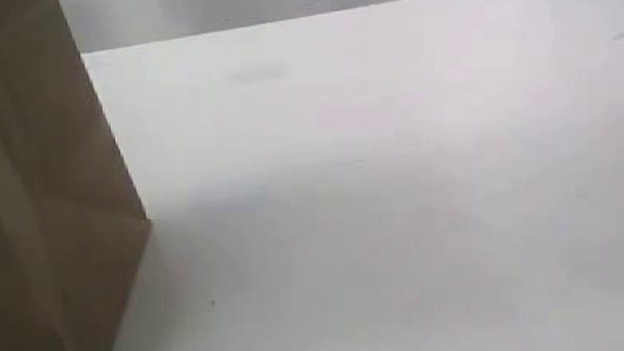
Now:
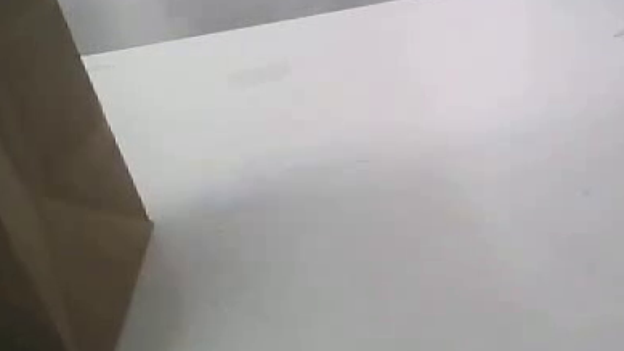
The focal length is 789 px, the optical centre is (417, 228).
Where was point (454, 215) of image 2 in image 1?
[454, 216]
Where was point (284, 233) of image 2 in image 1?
[283, 233]
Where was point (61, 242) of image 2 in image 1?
[60, 240]
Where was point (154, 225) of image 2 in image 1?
[153, 224]
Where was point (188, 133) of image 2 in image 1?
[187, 132]
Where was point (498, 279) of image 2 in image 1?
[497, 281]
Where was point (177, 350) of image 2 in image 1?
[175, 349]
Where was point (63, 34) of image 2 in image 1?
[63, 31]
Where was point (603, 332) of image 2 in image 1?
[603, 335]
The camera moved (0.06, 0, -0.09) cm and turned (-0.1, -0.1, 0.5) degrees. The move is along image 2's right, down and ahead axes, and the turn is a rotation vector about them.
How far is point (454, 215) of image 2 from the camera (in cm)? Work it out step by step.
In image 1: (454, 216)
Lens distortion: small
With the camera's turn undone = (454, 216) rotated by (0.1, 0.1, -0.5) degrees = (455, 214)
Disparity in x = 455 − 454 = 1 px, too small to triangulate
Depth by eye ≈ 43.8 cm
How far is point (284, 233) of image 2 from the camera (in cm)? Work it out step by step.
In image 1: (283, 233)
Lens distortion: small
With the camera's turn undone = (283, 233) rotated by (0.1, 0.1, -0.5) degrees = (284, 233)
Disparity in x = 284 − 284 = 0 px, too small to triangulate
Depth by eye ≈ 44.8 cm
